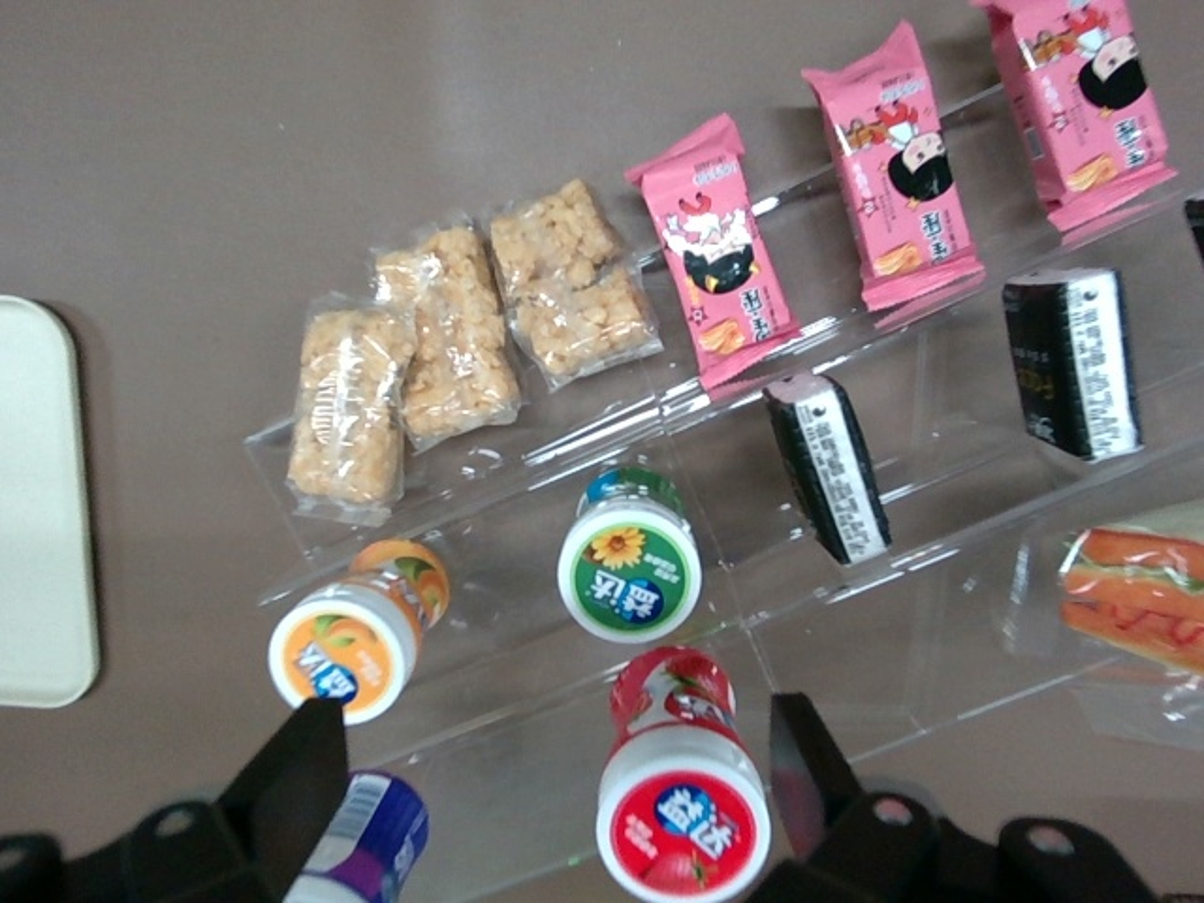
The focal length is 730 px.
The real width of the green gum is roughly 5.4cm.
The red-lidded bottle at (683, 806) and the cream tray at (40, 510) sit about 45.8cm from each other.
